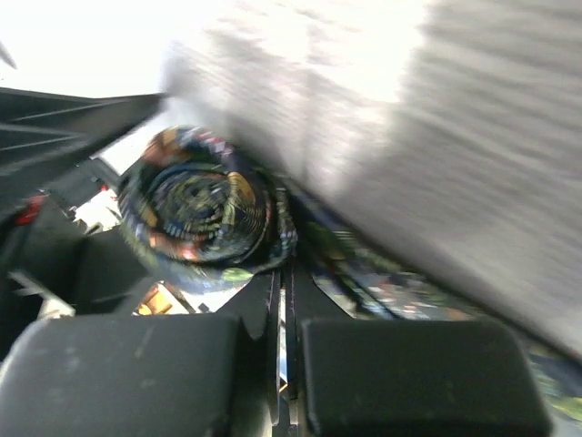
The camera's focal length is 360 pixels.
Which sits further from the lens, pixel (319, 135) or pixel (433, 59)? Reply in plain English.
Pixel (319, 135) is further.

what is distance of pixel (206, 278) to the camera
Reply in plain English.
The camera is 117 mm from pixel (206, 278).

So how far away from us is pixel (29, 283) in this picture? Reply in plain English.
About 168 mm.

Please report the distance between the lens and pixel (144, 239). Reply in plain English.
Its depth is about 116 mm.

